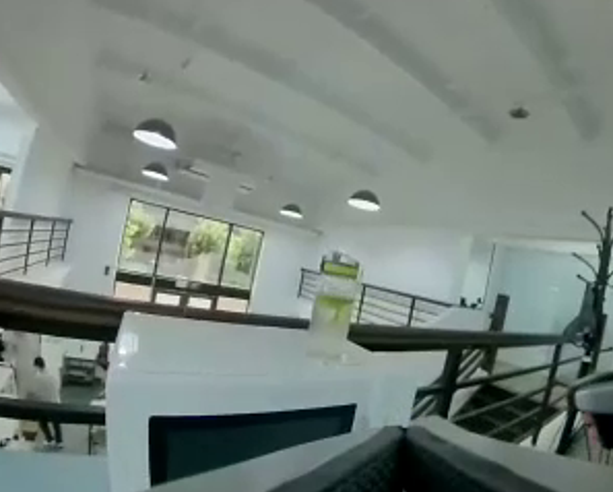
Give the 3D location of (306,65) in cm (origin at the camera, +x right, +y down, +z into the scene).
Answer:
(-9.7, -236.6, 394.0)

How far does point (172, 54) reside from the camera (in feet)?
13.172

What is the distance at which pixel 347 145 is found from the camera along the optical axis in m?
5.596

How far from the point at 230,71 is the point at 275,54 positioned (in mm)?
727

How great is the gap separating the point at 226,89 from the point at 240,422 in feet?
16.952

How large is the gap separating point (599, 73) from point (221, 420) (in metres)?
3.845

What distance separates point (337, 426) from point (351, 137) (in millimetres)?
5353

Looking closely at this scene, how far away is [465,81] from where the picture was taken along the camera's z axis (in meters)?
3.247

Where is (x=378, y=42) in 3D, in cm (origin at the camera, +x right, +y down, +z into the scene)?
(65.6, -221.8, 305.0)

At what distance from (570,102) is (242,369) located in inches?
159.28

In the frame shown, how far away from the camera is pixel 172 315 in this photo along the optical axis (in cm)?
60.0

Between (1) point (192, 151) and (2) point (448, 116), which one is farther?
(1) point (192, 151)

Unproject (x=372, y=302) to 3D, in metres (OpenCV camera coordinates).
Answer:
(1.263, 1.114, 5.949)

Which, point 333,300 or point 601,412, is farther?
point 333,300

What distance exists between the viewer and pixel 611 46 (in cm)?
166.1

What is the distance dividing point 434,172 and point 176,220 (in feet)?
19.014

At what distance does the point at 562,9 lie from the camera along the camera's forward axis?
5.512 feet

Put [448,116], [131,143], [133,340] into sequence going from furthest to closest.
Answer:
1. [131,143]
2. [448,116]
3. [133,340]

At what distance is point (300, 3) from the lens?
2902 mm

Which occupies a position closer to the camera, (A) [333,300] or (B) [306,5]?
(A) [333,300]

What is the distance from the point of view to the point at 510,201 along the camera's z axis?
3816 millimetres

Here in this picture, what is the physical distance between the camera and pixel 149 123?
348.4 centimetres

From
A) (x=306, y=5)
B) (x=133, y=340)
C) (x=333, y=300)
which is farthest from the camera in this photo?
(x=306, y=5)
